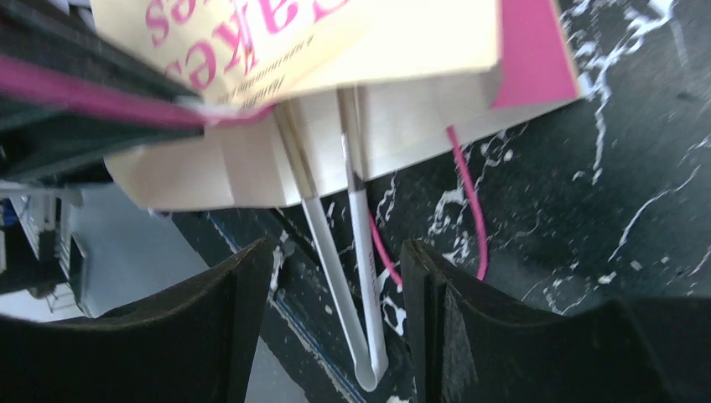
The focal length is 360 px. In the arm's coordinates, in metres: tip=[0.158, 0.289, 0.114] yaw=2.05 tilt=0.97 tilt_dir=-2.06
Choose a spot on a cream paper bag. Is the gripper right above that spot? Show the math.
Cream paper bag: pixel (270, 54)
Spot straight below the gripper: (443, 216)
Error right in the picture ≈ -0.025 m
Error up in the picture ≈ 0.078 m
Picture right, in the arm's axes = (cos(yaw), sin(yaw)) = (cos(2.05), sin(2.05)) = (-0.461, 0.887)
Picture up, in the arm's axes = (-sin(yaw), cos(yaw)) = (-0.887, -0.461)
Move = error right × picture right + error up × picture up = -0.025 × (-0.461, 0.887) + 0.078 × (-0.887, -0.461) = (-0.058, -0.058) m
Target = tip + move = (0.158, 0.289) + (-0.058, -0.058) = (0.100, 0.231) m
Length of the move = √((-0.058)² + (-0.058)²) = 0.082 m
Lined up (within 0.02 m)? 0.082 ≥ 0.02, so no
